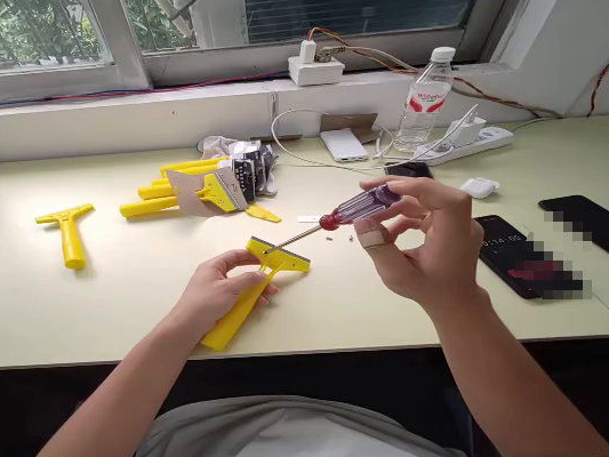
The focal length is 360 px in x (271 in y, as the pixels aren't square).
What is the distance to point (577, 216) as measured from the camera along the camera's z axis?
0.616 m

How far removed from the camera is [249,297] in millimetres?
429

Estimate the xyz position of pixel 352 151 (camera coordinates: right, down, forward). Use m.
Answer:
(0.088, -0.200, 0.744)

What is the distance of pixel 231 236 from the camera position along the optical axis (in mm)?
554

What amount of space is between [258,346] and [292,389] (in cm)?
18.9

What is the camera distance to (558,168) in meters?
0.711

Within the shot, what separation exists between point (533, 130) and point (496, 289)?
554mm

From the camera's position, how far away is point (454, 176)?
698 mm

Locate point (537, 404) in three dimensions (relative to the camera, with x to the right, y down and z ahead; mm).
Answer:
(183, 188, 329)

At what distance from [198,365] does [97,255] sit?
288mm

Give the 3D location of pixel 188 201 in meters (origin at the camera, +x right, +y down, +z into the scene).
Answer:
(-0.195, -0.059, 0.581)

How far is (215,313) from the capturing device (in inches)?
14.83

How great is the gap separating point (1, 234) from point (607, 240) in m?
0.926

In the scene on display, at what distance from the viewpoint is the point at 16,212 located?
1.926ft

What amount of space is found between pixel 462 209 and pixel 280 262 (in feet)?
0.889

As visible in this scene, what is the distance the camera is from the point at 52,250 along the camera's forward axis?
0.523 metres

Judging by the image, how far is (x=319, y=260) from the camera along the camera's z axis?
522mm
